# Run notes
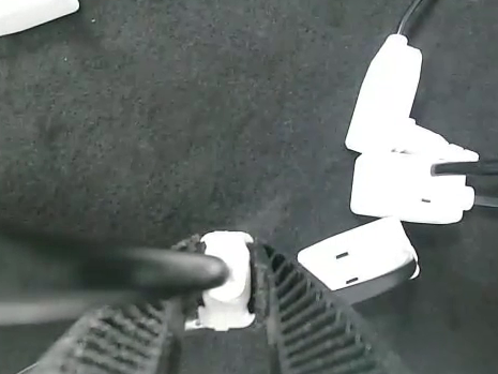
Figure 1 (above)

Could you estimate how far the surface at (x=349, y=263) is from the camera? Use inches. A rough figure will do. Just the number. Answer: 9
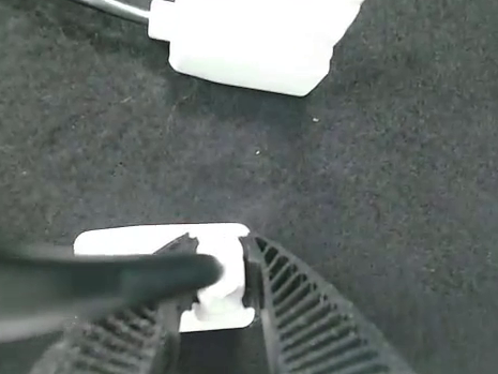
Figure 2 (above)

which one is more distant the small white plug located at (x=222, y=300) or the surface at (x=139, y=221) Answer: surface at (x=139, y=221)
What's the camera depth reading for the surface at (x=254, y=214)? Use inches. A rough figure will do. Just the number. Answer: 6
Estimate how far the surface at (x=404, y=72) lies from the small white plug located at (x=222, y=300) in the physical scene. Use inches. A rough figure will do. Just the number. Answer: 4
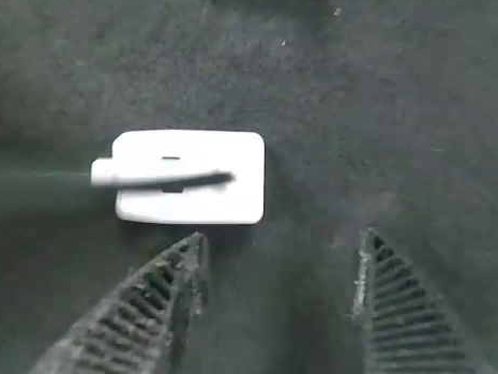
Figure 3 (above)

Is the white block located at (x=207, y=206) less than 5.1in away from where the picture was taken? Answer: Nope.
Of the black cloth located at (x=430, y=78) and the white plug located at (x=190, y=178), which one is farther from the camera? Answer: black cloth
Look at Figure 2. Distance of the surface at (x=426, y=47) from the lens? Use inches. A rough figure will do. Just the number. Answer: 7
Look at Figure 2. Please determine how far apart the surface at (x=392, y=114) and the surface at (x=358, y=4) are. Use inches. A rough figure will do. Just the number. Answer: 2
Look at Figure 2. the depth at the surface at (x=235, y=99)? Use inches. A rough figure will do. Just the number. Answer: 7
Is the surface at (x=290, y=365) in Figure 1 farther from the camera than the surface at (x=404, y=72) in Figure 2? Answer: Nope.
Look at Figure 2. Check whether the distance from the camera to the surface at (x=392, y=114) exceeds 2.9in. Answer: Yep.
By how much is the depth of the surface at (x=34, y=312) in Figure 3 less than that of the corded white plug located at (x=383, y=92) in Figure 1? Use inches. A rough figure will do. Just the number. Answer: 2
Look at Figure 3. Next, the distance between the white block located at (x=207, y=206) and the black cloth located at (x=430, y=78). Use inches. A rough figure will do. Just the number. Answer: 4
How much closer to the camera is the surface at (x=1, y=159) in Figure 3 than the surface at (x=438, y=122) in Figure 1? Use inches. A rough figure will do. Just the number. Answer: 3
